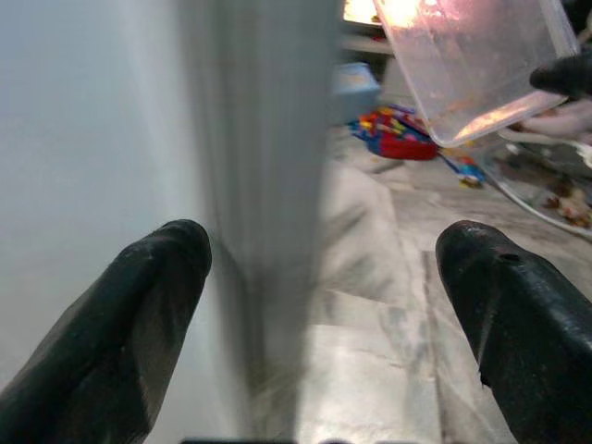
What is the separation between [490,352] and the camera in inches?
2.98

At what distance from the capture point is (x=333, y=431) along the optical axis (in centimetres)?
79.6

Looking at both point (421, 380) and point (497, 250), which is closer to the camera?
point (497, 250)

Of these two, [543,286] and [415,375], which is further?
[415,375]

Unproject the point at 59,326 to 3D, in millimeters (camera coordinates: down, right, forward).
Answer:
(17, -39, 61)

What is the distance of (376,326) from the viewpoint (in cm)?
97.6

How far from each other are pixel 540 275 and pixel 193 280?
71 mm

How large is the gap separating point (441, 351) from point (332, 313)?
11.29 inches

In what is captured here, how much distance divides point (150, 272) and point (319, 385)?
2.867 ft

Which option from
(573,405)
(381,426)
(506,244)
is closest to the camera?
(573,405)

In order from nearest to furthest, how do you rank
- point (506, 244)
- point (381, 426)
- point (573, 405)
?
1. point (573, 405)
2. point (506, 244)
3. point (381, 426)

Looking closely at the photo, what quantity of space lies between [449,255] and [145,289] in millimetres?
72

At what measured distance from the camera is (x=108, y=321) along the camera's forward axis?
6.0 centimetres

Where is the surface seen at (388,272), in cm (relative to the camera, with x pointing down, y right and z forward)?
(15.1, 26.5, 111.5)

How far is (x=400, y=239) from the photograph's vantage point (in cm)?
123.0

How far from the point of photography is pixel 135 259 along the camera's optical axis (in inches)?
2.80

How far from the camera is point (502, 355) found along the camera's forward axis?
0.236 ft

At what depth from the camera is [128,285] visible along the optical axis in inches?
2.57

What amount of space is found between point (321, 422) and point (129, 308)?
0.856m

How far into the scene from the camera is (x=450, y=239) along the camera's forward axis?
0.097 meters

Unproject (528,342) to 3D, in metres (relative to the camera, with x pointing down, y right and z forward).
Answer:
(0.021, 0.040, 0.065)

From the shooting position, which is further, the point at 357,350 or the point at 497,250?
the point at 357,350

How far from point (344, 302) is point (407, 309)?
0.563 ft
